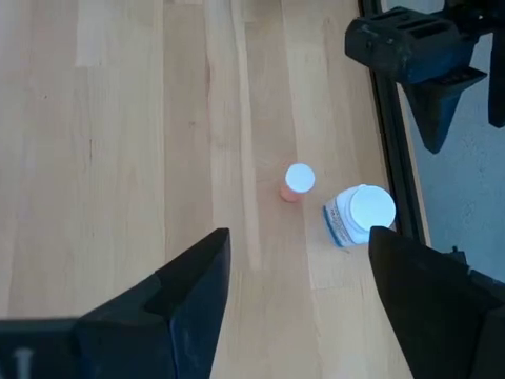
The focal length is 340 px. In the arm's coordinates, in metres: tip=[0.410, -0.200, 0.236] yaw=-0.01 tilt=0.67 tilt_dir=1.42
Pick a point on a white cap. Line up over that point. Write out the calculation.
White cap: at (299, 178)
Spot straight below the gripper: (257, 279)
Gap right in the picture: about 0.031 m
Gap up in the picture: about 0.084 m
Picture right, in the arm's axes = (cos(yaw), sin(yaw)) = (cos(-0.01), sin(-0.01)) = (1.000, -0.010)
Picture up, in the arm's axes = (-sin(yaw), cos(yaw)) = (0.010, 1.000)
Move = gap right * picture right + gap up * picture up = 0.031 * (1.000, -0.010) + 0.084 * (0.010, 1.000) = (0.032, 0.084) m
Target = tip + move = (0.410, -0.200) + (0.032, 0.084) = (0.442, -0.116) m
Distance to move = sqrt(0.032^2 + 0.084^2) = 0.090 m
Lined up already (within 0.02 m)? 0.090 >= 0.02, so no
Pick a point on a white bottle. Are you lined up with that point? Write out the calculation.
White bottle: at (360, 210)
Spot straight below the gripper: (257, 279)
Gap right in the picture: about 0.077 m
Gap up in the picture: about 0.052 m
Picture right, in the arm's axes = (cos(yaw), sin(yaw)) = (cos(-0.01), sin(-0.01)) = (1.000, -0.010)
Picture up, in the arm's axes = (-sin(yaw), cos(yaw)) = (0.010, 1.000)
Move = gap right * picture right + gap up * picture up = 0.077 * (1.000, -0.010) + 0.052 * (0.010, 1.000) = (0.078, 0.051) m
Target = tip + move = (0.410, -0.200) + (0.078, 0.051) = (0.488, -0.149) m
Distance to move = sqrt(0.078^2 + 0.051^2) = 0.093 m
Lined up (within 0.02 m)? 0.093 >= 0.02, so no
